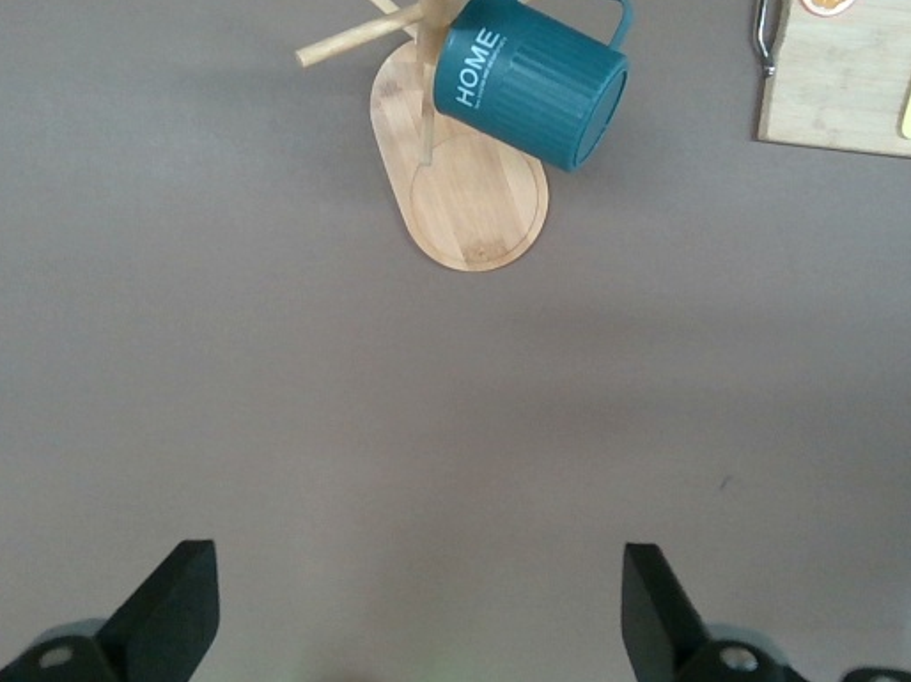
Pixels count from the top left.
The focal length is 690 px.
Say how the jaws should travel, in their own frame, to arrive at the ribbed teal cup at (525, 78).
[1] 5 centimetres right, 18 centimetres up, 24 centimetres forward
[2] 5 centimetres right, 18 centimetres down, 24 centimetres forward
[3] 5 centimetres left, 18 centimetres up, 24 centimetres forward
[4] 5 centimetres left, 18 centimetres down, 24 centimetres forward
1
